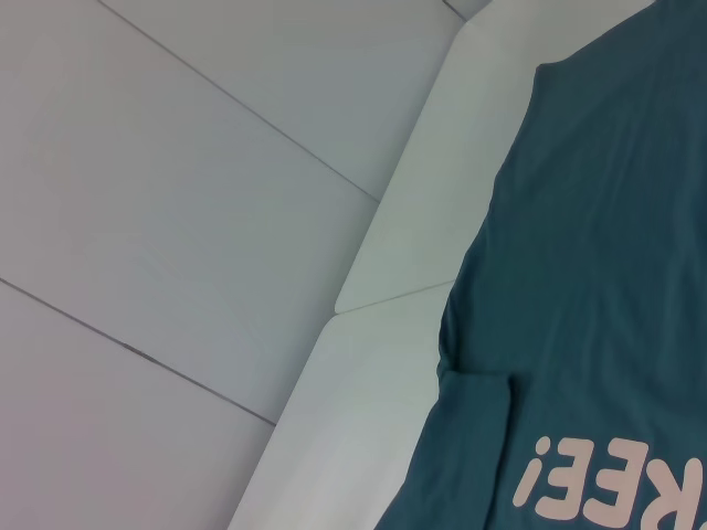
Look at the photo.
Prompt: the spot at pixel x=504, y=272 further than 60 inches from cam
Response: No

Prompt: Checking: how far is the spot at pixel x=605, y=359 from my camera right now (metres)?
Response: I'd estimate 0.459 metres.

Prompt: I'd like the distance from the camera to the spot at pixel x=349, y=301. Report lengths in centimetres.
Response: About 93.2 centimetres.

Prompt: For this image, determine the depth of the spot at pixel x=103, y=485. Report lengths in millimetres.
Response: 861 millimetres, roughly.

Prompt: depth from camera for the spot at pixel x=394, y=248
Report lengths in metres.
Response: 0.899 metres or so.

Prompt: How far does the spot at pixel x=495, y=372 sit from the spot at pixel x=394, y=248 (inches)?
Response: My estimate is 14.5 inches.

